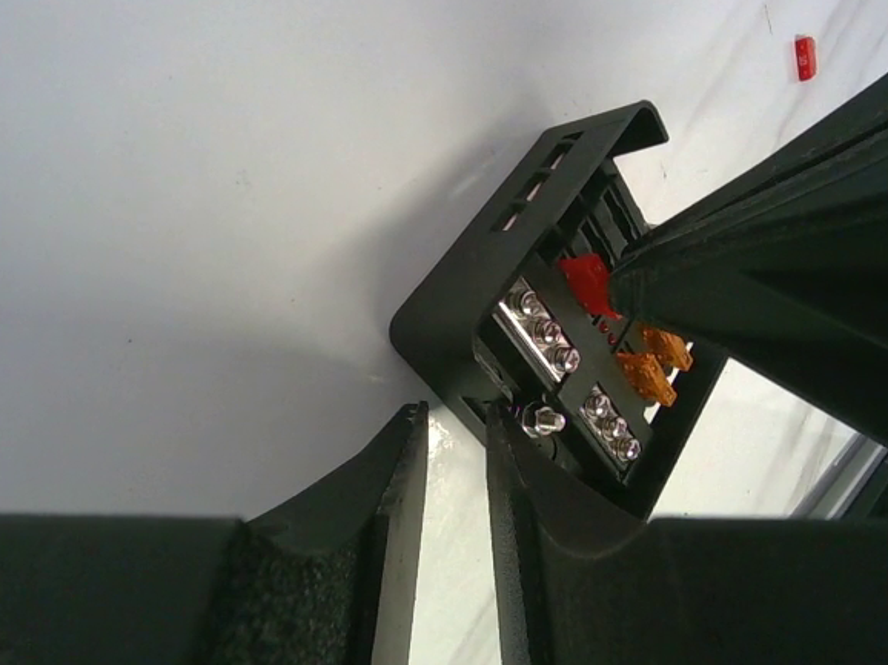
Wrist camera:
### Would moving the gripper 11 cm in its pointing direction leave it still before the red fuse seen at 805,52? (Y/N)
Y

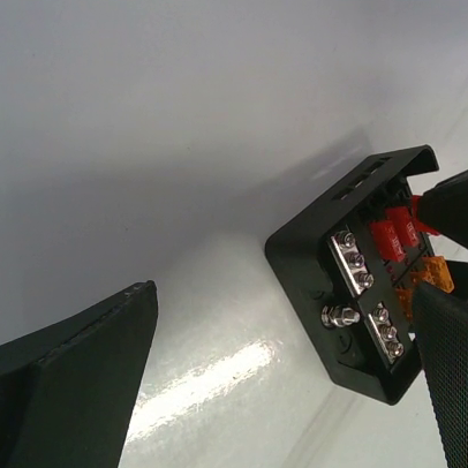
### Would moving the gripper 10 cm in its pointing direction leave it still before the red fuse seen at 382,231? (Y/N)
N

